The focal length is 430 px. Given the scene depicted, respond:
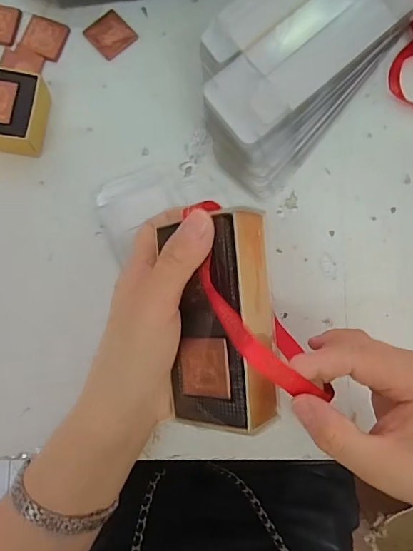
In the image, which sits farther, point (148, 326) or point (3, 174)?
point (3, 174)

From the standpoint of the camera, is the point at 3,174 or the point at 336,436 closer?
the point at 336,436

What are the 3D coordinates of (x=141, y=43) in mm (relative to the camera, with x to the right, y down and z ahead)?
(-55, -197, 387)

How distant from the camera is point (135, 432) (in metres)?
0.239

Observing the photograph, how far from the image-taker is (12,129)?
334 millimetres

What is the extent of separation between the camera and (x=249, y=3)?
34.5 cm

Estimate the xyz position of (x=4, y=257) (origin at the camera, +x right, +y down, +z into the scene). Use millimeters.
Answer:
(-159, -14, 345)

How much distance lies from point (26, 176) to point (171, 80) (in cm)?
14.6

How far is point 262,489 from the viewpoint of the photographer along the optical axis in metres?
0.480

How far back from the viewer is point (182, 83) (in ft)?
1.257

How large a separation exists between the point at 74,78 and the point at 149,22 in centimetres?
8.3

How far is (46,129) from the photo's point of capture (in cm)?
36.7

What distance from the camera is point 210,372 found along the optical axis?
0.234 metres

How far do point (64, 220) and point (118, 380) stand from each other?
0.179m

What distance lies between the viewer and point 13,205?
35.0cm

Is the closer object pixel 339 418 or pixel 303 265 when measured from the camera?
pixel 339 418

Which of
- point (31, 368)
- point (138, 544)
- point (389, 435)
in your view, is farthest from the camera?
point (138, 544)

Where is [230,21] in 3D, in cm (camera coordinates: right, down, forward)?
(1.8, -18.8, 33.9)

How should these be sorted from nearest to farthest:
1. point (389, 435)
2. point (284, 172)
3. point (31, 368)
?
point (389, 435)
point (31, 368)
point (284, 172)

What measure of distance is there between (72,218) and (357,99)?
262mm

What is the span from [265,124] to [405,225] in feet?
0.475

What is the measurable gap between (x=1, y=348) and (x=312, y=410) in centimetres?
24.2

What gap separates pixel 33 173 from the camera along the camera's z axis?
1.173 feet
